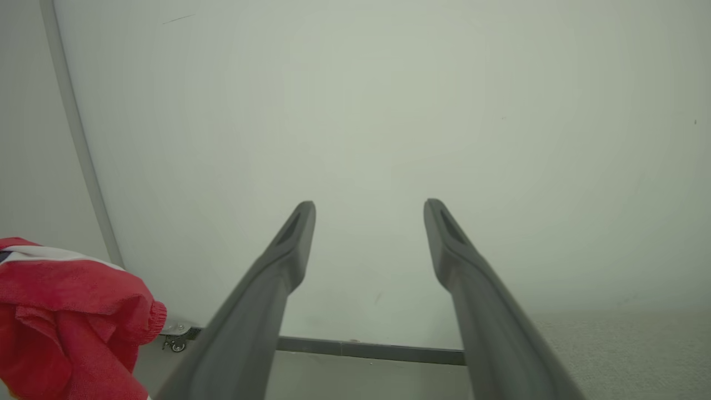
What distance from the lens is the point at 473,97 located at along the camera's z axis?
495 millimetres

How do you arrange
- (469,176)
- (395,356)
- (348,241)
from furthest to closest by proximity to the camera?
(395,356) → (348,241) → (469,176)

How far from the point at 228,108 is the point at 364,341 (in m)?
0.660

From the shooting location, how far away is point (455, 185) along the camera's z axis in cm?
55.5

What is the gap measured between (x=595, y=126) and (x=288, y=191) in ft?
1.987

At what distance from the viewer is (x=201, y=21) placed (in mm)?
543

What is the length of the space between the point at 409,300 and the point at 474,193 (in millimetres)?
295

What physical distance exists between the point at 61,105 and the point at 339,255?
0.780 m

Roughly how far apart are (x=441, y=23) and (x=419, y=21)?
0.125 ft

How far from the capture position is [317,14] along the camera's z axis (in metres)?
0.498

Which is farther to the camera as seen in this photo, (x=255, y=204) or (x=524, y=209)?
(x=255, y=204)

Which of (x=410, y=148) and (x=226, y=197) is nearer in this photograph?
(x=410, y=148)

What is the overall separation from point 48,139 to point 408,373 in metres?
1.048

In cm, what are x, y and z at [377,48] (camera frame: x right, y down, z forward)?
(4.2, -31.6, 49.8)

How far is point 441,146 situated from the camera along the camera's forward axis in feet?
1.756

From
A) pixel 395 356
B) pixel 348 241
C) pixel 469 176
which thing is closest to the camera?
pixel 469 176

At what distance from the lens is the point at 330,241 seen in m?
0.652

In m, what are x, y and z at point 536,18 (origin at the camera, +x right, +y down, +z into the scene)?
(0.295, -0.331, 0.431)

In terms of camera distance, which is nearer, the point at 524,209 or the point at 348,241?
the point at 524,209

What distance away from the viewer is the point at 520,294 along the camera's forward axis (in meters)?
0.610

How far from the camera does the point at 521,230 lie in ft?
1.843

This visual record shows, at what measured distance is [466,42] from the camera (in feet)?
1.530

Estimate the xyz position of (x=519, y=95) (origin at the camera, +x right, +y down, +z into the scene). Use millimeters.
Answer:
(290, -223, 479)
